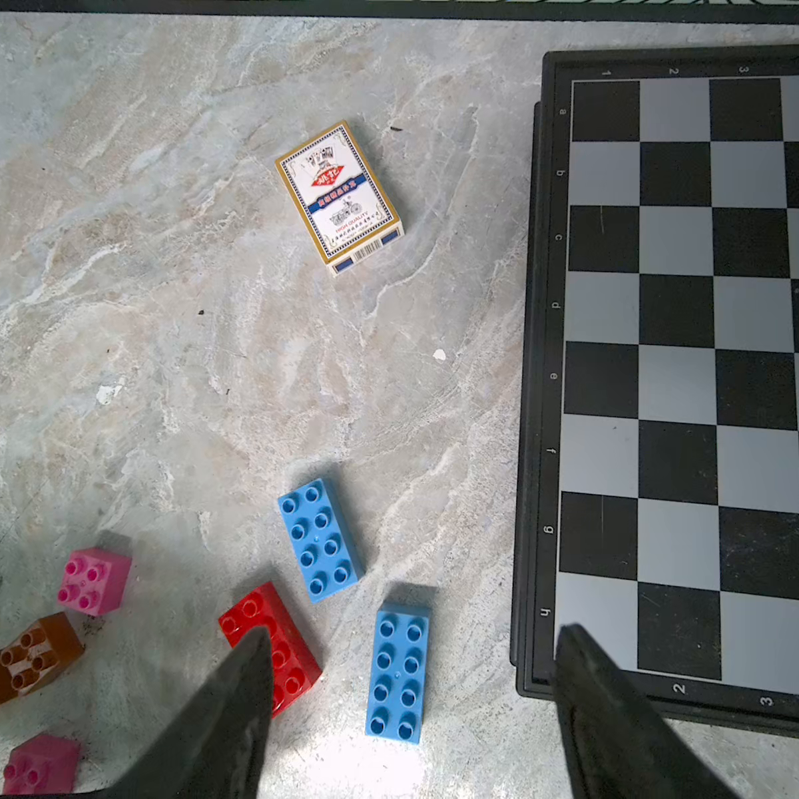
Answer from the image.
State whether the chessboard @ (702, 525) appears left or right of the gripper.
Right
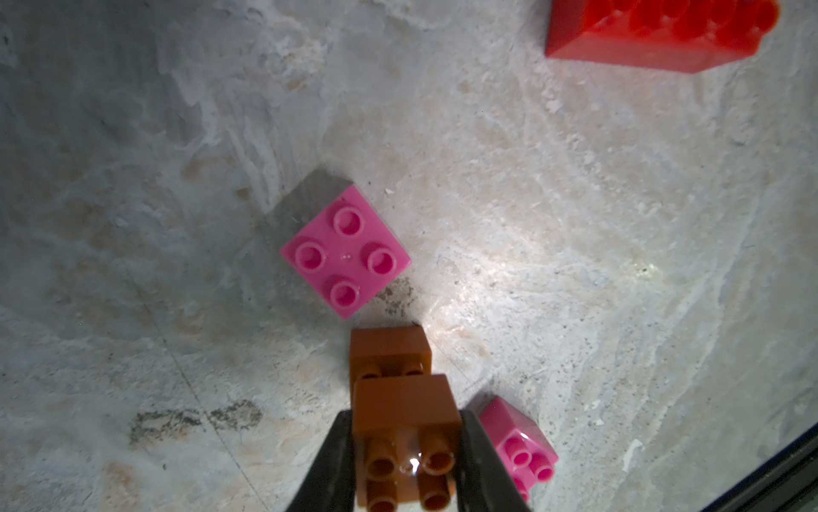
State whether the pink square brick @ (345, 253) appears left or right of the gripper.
Left
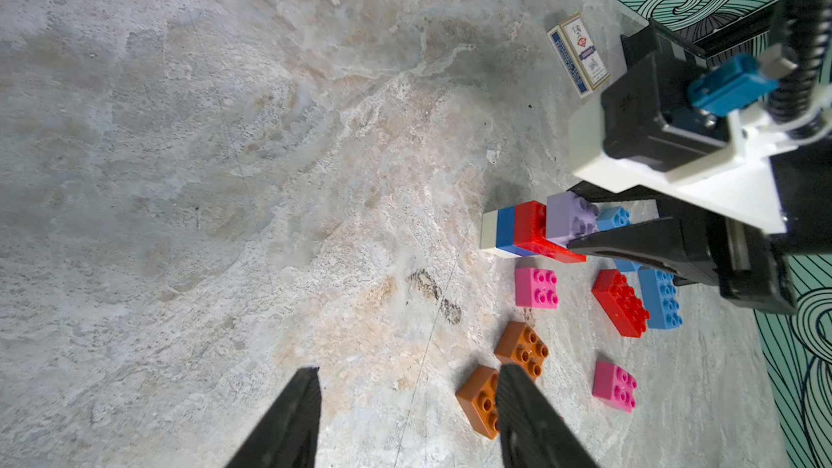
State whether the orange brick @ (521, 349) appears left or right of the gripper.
Right
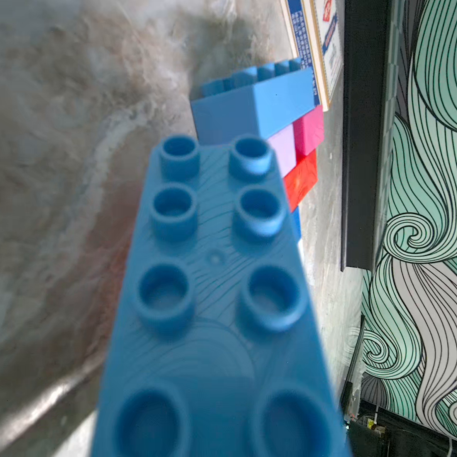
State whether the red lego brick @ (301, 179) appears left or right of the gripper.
Right
